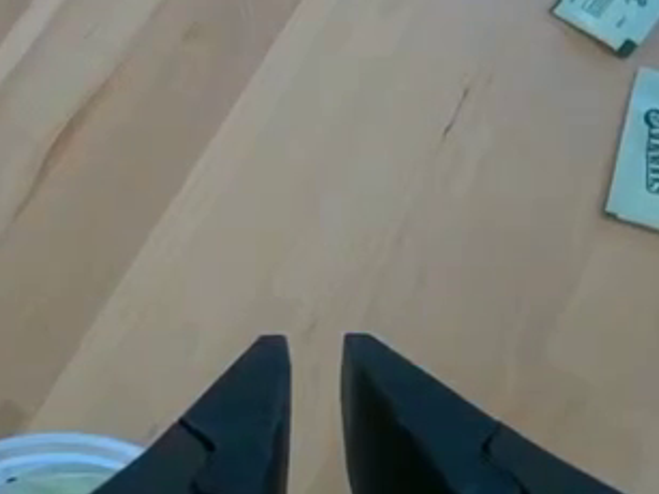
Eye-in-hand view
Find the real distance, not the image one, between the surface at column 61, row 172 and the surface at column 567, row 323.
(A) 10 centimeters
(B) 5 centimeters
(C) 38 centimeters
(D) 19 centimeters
D
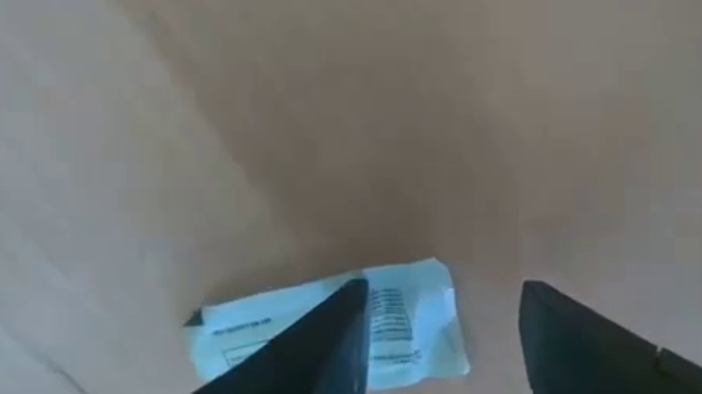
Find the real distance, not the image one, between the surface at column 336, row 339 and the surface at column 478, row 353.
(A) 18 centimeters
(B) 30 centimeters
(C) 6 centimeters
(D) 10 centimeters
C
